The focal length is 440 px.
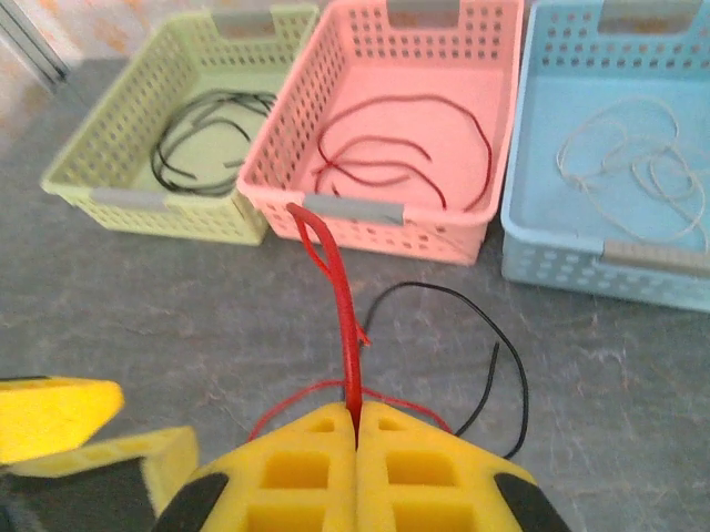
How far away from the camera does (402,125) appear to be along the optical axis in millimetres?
478

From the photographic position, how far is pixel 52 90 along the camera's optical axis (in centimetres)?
71.5

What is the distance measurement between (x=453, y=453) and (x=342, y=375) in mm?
286

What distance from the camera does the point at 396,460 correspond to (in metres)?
0.07

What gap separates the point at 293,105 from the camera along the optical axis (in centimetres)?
42.7

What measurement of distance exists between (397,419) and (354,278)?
311 millimetres

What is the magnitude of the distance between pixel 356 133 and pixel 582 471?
0.38 m

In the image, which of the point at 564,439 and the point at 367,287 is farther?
the point at 367,287

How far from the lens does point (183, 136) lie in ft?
1.74

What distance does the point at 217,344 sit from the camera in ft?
1.25

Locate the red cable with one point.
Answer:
[346, 321]

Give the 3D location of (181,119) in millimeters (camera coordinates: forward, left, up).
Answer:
(554, 229, 184)

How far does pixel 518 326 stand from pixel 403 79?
13.07 inches

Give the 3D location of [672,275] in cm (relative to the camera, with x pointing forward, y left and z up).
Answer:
(28.8, -21.0, -0.9)

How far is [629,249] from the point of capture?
0.885ft

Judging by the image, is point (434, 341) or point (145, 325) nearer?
point (434, 341)

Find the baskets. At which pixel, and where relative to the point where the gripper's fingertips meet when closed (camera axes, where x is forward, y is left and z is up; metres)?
(355, 211), offset (0.231, 0.003, 0.074)

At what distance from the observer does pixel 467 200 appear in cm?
41.1

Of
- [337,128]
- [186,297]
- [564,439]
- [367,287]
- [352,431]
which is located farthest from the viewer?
[337,128]
